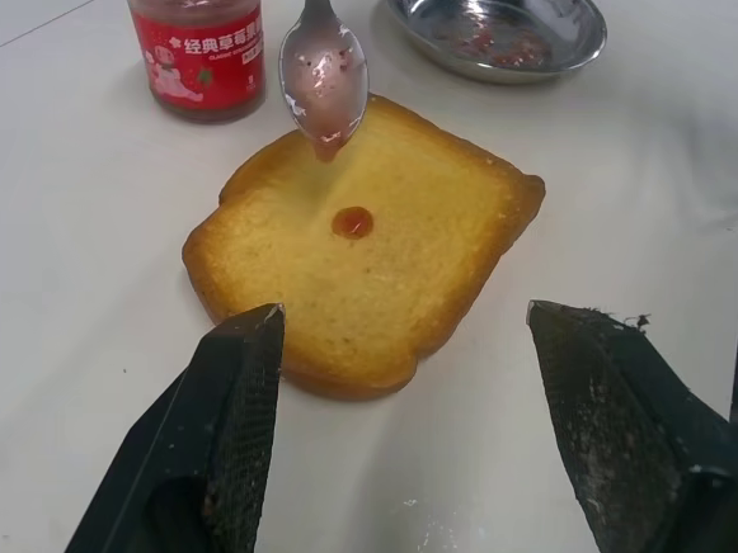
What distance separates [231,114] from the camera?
24.5 cm

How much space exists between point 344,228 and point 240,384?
0.423ft

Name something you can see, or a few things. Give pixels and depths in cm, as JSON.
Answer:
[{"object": "spoon", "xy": [323, 75], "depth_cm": 15.7}, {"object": "jam", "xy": [194, 37], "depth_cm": 20.6}]

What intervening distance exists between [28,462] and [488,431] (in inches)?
5.84

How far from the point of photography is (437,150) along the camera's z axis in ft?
0.739

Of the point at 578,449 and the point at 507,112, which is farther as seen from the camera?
the point at 507,112

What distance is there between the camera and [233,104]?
240 millimetres

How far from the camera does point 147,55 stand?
221 millimetres

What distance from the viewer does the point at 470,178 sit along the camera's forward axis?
21.8cm

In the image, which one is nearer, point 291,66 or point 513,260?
point 291,66

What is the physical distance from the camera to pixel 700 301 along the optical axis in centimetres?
21.8

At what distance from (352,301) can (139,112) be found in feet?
0.517

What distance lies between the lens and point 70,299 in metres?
0.187

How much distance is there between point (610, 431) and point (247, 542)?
0.181 feet

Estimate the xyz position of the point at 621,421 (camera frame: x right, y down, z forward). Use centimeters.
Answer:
(3.5, 2.0, 6.8)

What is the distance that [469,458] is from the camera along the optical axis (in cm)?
16.8

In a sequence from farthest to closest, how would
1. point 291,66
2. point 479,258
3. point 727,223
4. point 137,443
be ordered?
point 727,223 → point 479,258 → point 291,66 → point 137,443

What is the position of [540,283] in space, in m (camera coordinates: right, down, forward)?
(0.072, 0.003, 0.212)
